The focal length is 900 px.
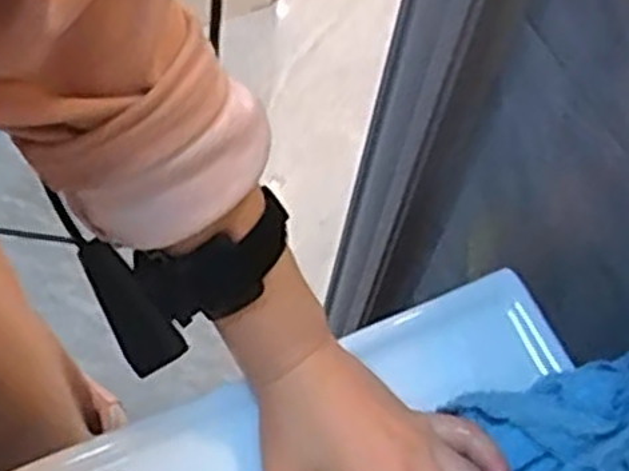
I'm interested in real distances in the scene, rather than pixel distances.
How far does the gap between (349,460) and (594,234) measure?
0.220 m

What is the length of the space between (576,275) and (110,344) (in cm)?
100.5

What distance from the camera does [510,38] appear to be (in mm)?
539

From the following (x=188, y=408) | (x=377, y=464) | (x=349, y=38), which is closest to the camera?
(x=377, y=464)

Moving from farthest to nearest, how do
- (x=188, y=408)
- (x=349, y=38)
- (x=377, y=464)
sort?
(x=349, y=38), (x=188, y=408), (x=377, y=464)

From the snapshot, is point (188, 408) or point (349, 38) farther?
point (349, 38)

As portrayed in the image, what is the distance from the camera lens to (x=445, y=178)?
25.49 inches

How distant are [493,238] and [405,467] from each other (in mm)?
242

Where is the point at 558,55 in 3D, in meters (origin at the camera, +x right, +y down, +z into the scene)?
(0.131, -0.096, 0.511)

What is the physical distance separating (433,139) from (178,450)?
303mm

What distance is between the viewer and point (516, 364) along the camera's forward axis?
0.500m

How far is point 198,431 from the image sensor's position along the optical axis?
1.495 ft

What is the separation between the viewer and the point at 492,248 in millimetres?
621

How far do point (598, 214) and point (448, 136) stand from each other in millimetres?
133

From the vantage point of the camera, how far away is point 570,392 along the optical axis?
0.452 meters

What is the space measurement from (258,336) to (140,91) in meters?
0.135

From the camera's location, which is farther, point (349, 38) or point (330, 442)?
point (349, 38)

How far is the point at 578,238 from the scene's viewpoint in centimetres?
55.3

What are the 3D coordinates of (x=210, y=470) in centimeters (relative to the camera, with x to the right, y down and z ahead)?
(-5.4, 12.3, 45.6)

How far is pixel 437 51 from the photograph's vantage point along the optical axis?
0.613 m

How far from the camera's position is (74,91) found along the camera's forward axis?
1.135ft

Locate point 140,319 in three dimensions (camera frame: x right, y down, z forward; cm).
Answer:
(-8.3, 4.1, 42.4)
